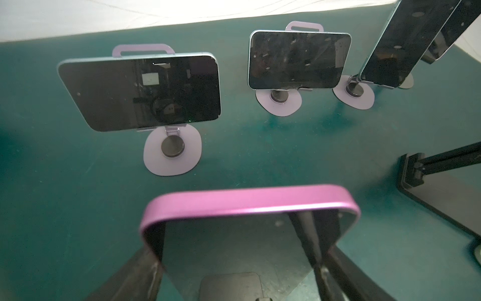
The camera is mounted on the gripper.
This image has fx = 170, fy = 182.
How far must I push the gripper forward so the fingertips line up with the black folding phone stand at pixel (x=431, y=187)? 13.2 centimeters
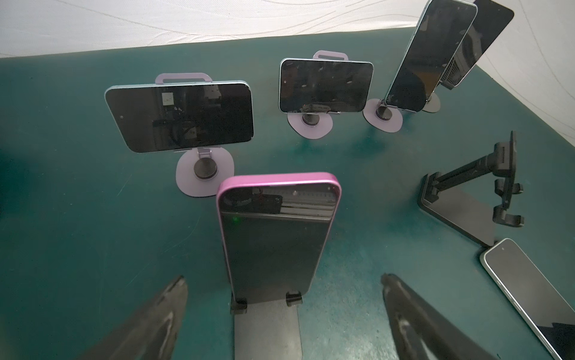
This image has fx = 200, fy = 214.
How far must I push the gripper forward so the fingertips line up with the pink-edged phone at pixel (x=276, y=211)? 3.5 centimeters
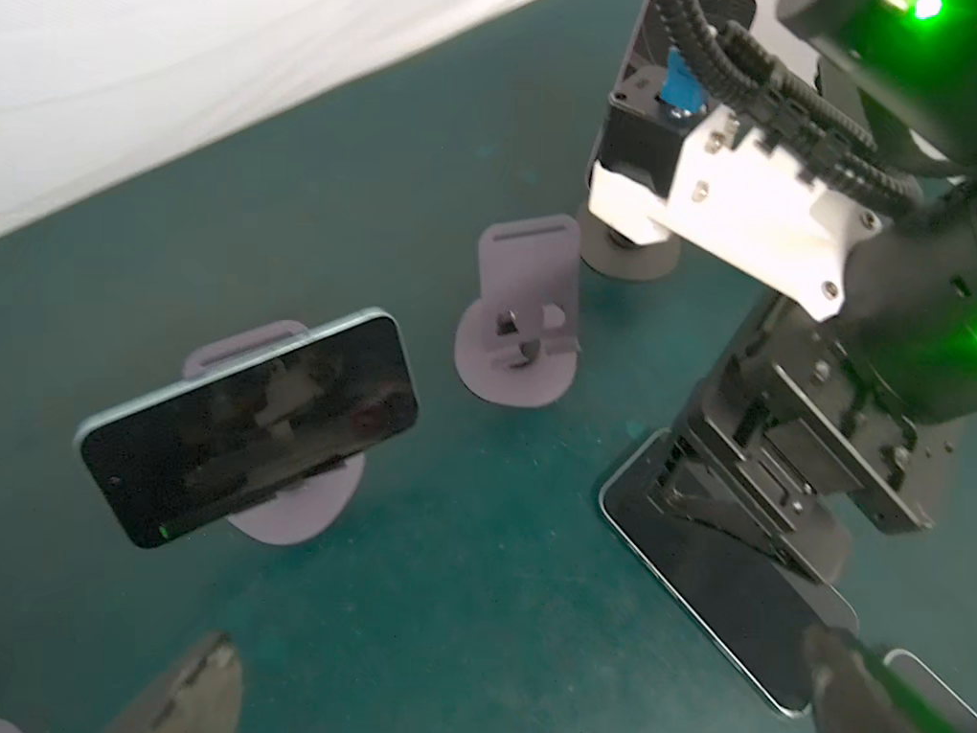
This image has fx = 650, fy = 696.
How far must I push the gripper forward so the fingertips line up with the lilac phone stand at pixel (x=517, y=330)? 27.8 centimeters
